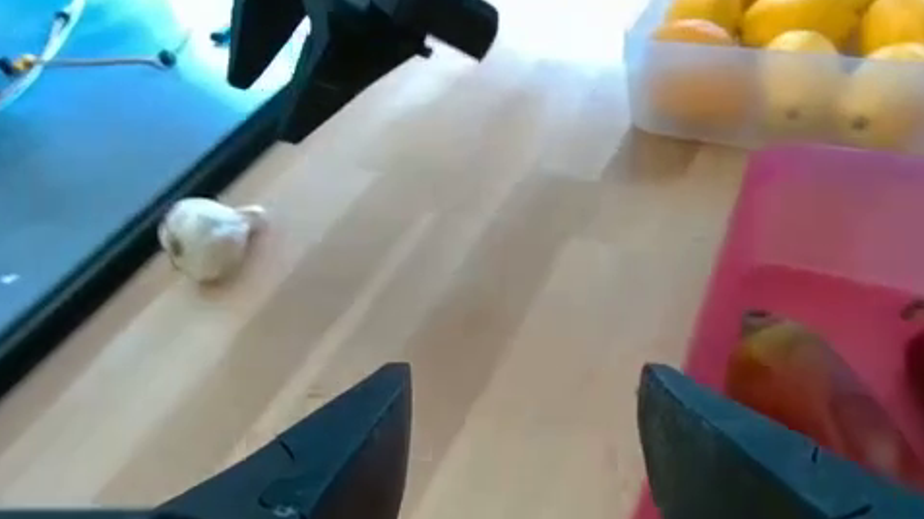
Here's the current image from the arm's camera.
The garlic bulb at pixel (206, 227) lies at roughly 353mm from the camera.
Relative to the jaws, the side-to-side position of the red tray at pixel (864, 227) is 171mm right.
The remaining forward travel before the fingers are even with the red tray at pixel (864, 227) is 182mm.
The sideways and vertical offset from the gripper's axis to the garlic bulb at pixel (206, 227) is 159mm left and 32mm down.
